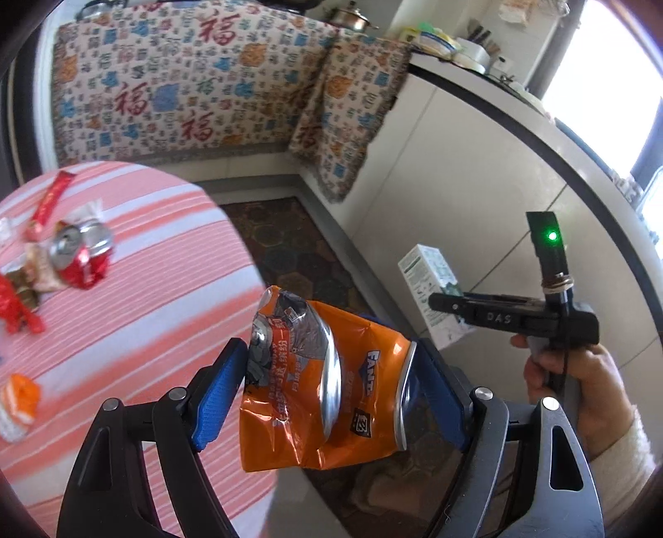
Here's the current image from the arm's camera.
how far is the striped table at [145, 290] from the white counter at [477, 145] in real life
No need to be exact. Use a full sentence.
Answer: A straight line from the white counter at [477, 145] to the striped table at [145, 290] would be 0.65 m long.
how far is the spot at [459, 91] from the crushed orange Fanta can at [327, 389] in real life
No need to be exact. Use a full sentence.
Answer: A straight line from the crushed orange Fanta can at [327, 389] to the spot at [459, 91] would be 0.67 m long.
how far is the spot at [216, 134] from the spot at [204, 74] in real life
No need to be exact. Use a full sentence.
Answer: A straight line from the spot at [204, 74] to the spot at [216, 134] would be 0.23 m long.
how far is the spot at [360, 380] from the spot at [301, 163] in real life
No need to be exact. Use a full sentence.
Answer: A straight line from the spot at [301, 163] to the spot at [360, 380] would be 1.09 m long.
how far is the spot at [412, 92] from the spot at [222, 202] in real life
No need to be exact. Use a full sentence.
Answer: A straight line from the spot at [222, 202] to the spot at [412, 92] would be 0.78 m long.
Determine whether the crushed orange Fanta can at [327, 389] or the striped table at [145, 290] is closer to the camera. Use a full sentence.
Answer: For the crushed orange Fanta can at [327, 389] versus the striped table at [145, 290], closer to the camera is the crushed orange Fanta can.
